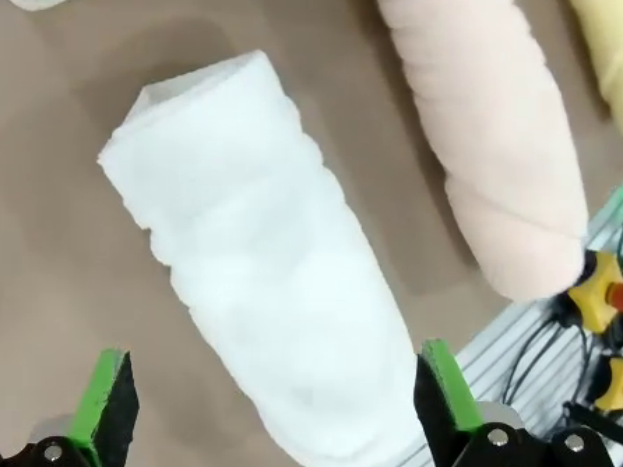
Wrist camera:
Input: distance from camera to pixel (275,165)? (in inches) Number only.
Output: 7.6
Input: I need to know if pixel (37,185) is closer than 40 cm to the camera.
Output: yes
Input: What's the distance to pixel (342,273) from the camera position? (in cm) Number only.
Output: 21.6
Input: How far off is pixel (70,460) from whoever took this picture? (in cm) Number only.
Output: 8.5
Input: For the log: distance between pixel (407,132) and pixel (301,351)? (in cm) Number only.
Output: 14.8
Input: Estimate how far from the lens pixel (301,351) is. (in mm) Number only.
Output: 215
